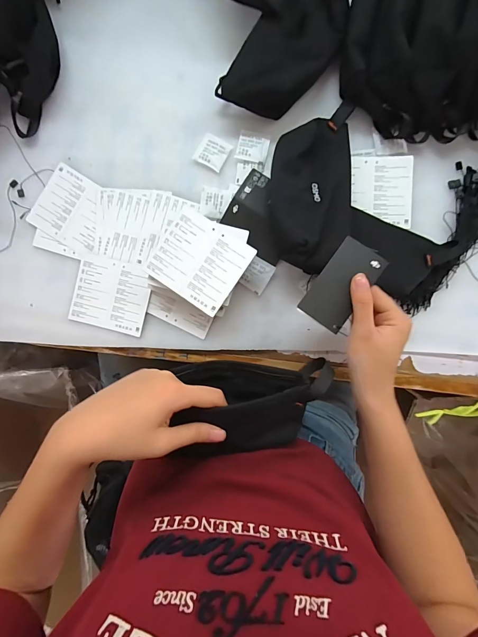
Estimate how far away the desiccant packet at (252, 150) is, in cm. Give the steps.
Edges: (236, 145), (267, 154)
Real span ≈ 4.2 cm
Span in pixels = √((267 - 236)² + (154 - 145)²) = 32 px
Focal length ≈ 310 px
Distance from the camera = focal length × real span / span in pixels = 310 × 4.2 / 32 = 40.7 cm
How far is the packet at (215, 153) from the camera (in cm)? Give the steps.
Edges: (220, 138), (205, 166)
Real span ≈ 4.2 cm
Span in pixels = √((220 - 205)² + (166 - 138)²) = 32 px
Distance from the camera = focal length × real span / span in pixels = 310 × 4.2 / 32 = 40.7 cm
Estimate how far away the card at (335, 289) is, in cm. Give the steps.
Edges: (369, 248), (314, 320)
Real span ≈ 9.3 cm
Span in pixels = √((369 - 314)² + (320 - 248)²) = 91 px
Distance from the camera = focal length × real span / span in pixels = 310 × 9.3 / 91 = 31.7 cm
